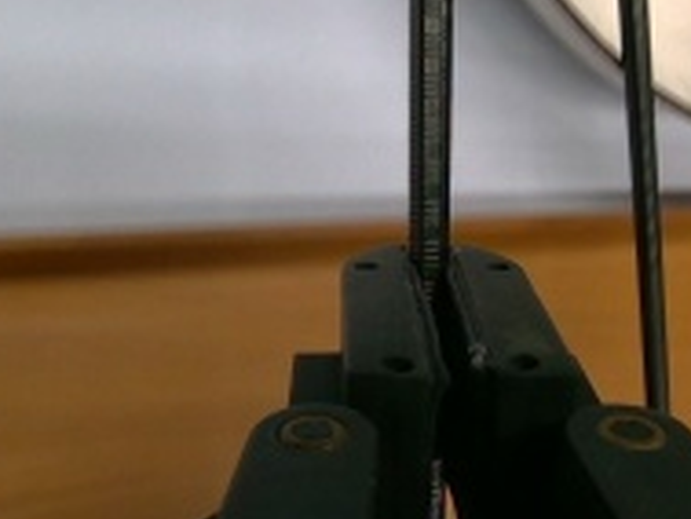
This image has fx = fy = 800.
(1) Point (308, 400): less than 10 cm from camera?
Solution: yes
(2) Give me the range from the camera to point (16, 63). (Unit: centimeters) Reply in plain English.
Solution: From the lens, point (16, 63) is about 14.3 cm away.
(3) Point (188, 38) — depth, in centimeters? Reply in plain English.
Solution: Point (188, 38) is at a depth of 15.5 cm.
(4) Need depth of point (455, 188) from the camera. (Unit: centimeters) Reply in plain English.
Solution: As far as I can tell, point (455, 188) is 17.7 cm from the camera.
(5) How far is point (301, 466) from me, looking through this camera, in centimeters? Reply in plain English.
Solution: The distance from the camera to point (301, 466) is 6.8 cm.
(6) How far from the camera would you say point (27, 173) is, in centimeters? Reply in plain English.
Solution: From where the picture was taken, point (27, 173) is about 14.3 cm away.
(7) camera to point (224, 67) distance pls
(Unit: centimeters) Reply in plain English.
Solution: From the lens, point (224, 67) is about 15.8 cm away.
